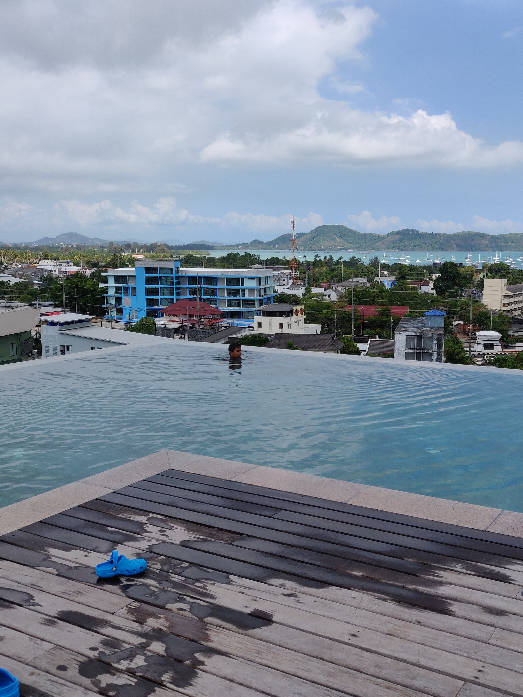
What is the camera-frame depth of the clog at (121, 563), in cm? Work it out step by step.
Edge pixels: (95, 567), (146, 562)
Physical size parallel to the image plane ≈ 23.5 cm
Size in the image = sqrt((146 - 95)^2 + (567 - 562)^2) = 51 px
Focal length ≈ 670 px
Distance from the camera = focal length * physical size / size in the image = 670 * 23.5 / 51 = 308.7 cm
